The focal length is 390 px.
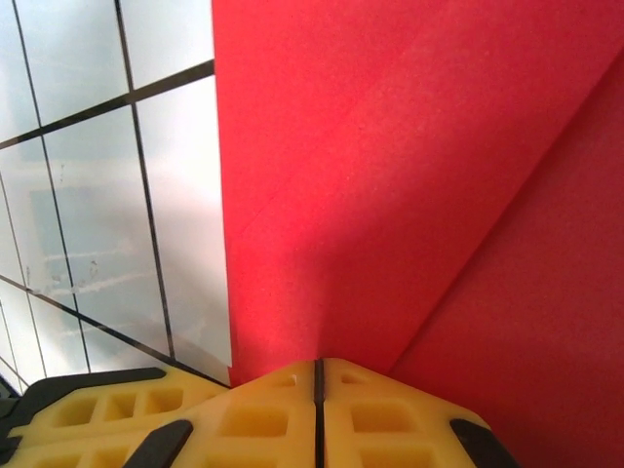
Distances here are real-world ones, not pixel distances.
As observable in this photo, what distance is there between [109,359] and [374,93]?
0.192m

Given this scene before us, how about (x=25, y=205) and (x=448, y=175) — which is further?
(x=25, y=205)

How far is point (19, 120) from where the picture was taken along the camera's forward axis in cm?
21.4

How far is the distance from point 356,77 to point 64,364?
273 mm

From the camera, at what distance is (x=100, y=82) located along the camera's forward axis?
14.5 cm

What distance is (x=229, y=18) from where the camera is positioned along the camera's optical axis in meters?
0.093

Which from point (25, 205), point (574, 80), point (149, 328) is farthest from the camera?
point (25, 205)

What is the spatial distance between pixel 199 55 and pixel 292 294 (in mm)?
70

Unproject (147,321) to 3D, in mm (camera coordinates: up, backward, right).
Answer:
(-34, -159, -68)

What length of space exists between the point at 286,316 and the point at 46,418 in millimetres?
74

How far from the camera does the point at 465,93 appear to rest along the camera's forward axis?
0.062 metres

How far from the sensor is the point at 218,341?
0.418 feet

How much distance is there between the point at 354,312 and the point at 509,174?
0.135 ft

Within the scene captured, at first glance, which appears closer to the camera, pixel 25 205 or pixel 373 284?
pixel 373 284

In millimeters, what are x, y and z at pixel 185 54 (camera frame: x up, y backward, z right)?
(52, -109, -36)

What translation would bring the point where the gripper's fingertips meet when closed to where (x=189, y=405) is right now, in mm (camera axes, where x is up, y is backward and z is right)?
(-15, -20, -38)

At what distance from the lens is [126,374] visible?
0.407ft

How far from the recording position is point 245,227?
0.103 meters

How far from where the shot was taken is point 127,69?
5.15 inches

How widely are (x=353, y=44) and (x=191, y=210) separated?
0.241 feet

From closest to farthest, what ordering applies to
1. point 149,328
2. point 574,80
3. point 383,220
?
point 574,80, point 383,220, point 149,328

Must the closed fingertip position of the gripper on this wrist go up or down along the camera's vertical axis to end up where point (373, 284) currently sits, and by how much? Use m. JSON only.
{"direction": "up", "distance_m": 0.025}

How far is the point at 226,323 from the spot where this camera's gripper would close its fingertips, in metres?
0.042

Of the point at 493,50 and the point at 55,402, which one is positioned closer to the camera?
the point at 493,50

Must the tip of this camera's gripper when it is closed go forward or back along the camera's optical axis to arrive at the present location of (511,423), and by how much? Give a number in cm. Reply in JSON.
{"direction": "back", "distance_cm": 2.3}

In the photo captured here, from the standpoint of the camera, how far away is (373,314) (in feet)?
0.264

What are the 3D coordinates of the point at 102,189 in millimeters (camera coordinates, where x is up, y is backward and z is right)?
(20, -161, -88)
